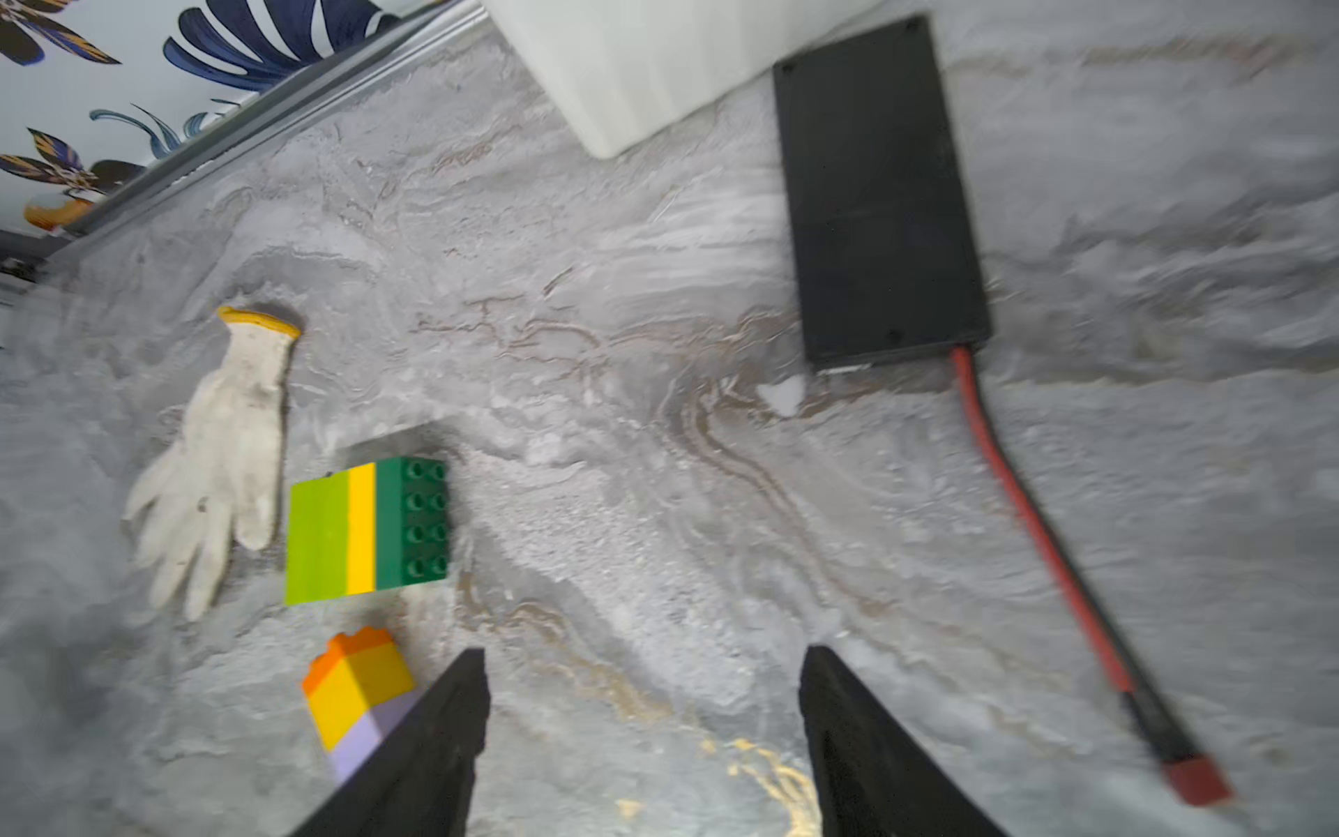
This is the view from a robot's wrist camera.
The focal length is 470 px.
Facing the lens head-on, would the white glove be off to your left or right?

Right

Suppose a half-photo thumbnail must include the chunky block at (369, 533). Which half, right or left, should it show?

Left

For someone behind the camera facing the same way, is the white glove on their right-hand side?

No

